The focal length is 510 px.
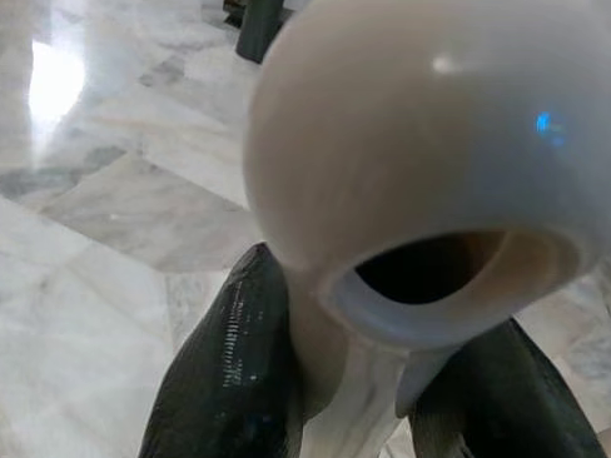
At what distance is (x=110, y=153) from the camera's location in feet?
3.88

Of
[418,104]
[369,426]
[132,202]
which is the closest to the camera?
[418,104]

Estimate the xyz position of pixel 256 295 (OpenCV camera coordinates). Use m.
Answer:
(-0.007, 0.009, 0.070)

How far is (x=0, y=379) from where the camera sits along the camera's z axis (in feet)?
2.54

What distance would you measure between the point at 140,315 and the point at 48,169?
1.344 ft

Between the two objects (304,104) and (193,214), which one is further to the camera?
(193,214)

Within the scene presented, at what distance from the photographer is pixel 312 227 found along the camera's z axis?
63 millimetres

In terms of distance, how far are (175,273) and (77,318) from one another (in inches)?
7.96

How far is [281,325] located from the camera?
68mm

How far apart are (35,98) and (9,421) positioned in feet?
2.60

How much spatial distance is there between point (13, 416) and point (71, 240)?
1.127 ft

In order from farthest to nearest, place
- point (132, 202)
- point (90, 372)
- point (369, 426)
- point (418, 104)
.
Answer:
point (132, 202)
point (90, 372)
point (369, 426)
point (418, 104)

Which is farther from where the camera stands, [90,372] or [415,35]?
[90,372]

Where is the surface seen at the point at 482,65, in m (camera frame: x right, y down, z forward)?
(0.019, -0.017, 0.054)

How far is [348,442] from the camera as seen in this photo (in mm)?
83

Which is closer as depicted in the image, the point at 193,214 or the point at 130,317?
the point at 130,317

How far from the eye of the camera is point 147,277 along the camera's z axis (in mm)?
981

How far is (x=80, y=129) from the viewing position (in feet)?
3.95

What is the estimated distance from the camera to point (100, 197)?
3.541ft

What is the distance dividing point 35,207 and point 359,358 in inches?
42.67

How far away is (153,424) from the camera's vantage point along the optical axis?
0.06 meters

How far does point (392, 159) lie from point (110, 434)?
0.84 metres

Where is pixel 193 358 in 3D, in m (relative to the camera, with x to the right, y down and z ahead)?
(-0.014, 0.017, 0.065)
